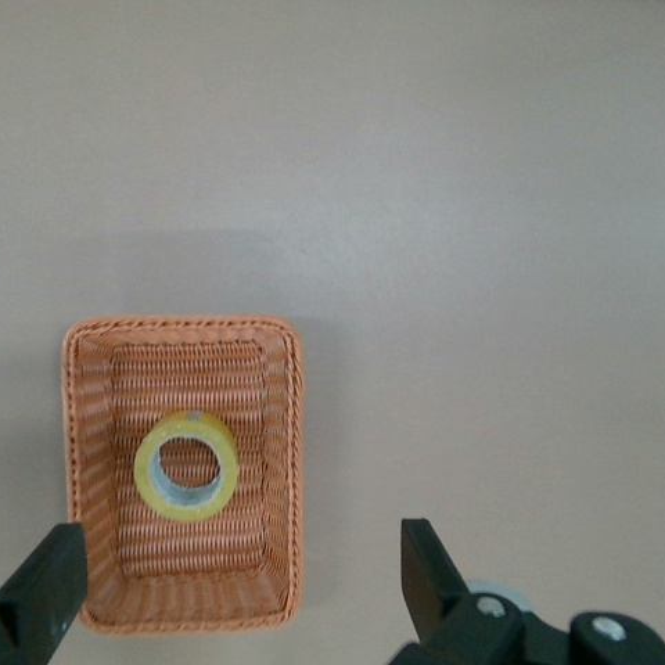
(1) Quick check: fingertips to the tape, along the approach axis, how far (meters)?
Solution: 0.401 m
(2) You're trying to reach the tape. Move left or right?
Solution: left
